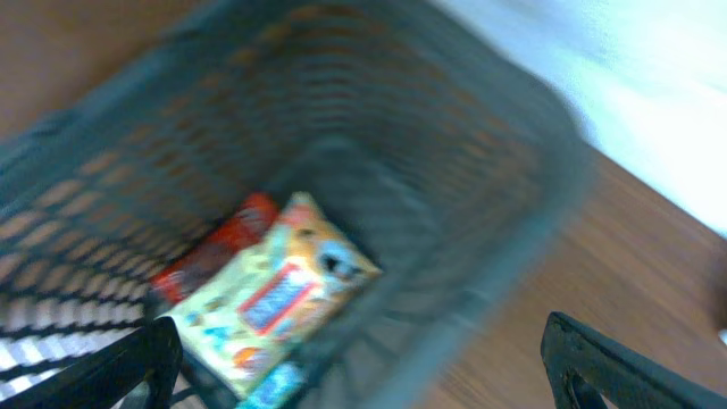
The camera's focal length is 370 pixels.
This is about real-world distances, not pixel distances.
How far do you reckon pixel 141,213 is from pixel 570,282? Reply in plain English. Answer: I get 534 mm.
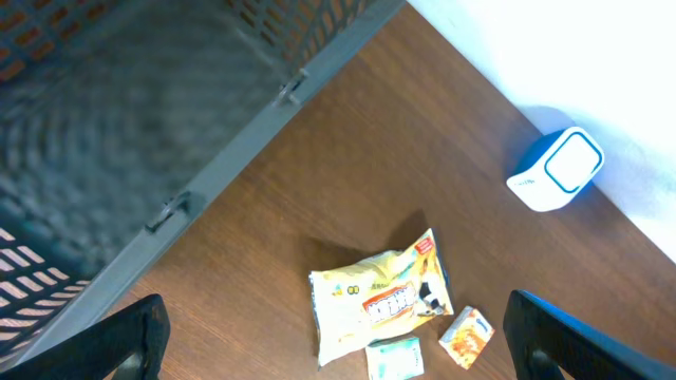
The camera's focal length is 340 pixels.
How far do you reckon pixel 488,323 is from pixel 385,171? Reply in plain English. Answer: I get 285 mm.
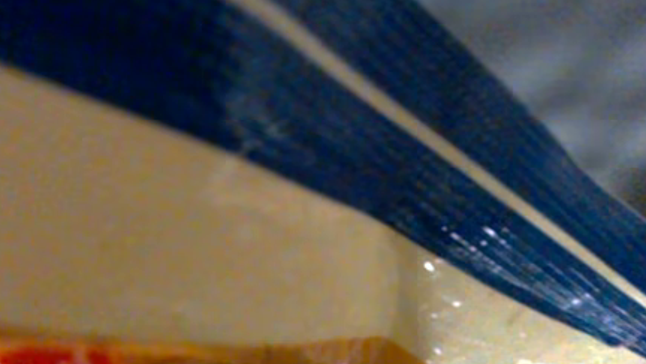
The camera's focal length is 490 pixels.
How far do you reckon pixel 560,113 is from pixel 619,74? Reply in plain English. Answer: I get 18 mm.
